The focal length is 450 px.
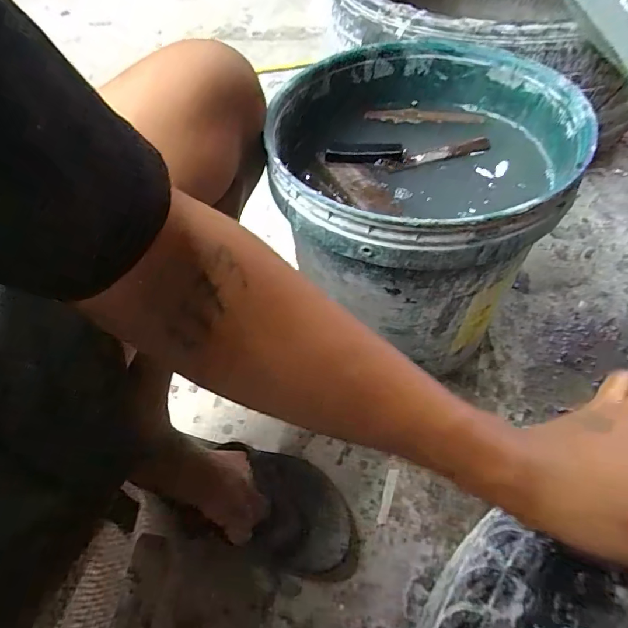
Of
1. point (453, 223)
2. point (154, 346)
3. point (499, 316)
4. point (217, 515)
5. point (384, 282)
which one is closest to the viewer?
point (154, 346)

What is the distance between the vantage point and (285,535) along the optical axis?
484 mm

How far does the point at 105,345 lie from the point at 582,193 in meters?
0.84

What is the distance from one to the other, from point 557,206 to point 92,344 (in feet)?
1.29

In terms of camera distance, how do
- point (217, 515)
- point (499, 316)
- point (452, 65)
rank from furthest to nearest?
point (499, 316) > point (452, 65) > point (217, 515)

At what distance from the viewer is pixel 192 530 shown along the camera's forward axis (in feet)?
1.51

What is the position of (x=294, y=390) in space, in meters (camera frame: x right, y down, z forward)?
(-0.010, 0.041, 0.239)

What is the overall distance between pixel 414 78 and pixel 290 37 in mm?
906

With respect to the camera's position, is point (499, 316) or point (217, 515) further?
point (499, 316)

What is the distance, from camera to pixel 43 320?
1.036 feet

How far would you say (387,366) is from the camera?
23.0 centimetres

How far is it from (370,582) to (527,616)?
25.3 cm

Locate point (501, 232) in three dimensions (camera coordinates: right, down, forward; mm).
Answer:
(151, -66, 361)

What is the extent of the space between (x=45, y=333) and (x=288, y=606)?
378 mm

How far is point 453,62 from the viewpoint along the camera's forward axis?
521 mm

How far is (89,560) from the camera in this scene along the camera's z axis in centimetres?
35.4

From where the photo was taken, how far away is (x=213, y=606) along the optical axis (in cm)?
48.5

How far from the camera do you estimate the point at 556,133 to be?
0.47 meters

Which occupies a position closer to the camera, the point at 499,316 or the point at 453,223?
the point at 453,223

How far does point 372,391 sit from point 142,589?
43.4 cm

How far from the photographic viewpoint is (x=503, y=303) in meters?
0.70

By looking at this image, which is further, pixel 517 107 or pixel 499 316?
pixel 499 316

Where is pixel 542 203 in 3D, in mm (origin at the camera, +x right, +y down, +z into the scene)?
(180, -87, 353)
